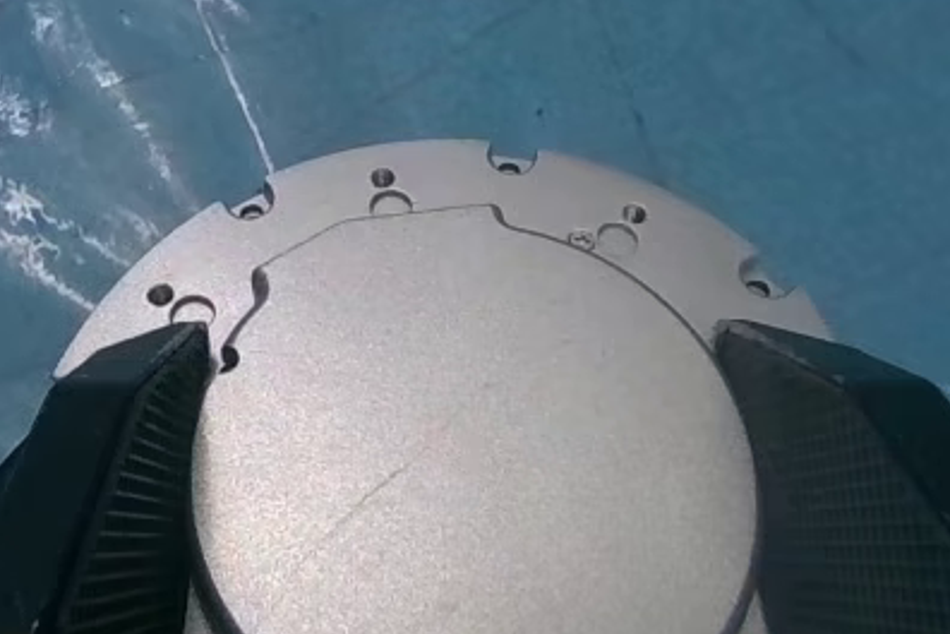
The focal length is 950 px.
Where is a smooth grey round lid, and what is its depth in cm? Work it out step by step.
Pixel: (473, 471)
Opposite edges: (209, 401), (740, 609)
Size in pixels = √((740 - 209)² + (609 - 401)²) = 570 px
Real size ≈ 5.3 cm
Distance from the camera = focal length · real size / size in pixels = 950 · 5.3 / 570 = 8.8 cm
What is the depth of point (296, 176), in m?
0.120
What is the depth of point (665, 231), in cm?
11.4
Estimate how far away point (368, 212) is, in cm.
11.5
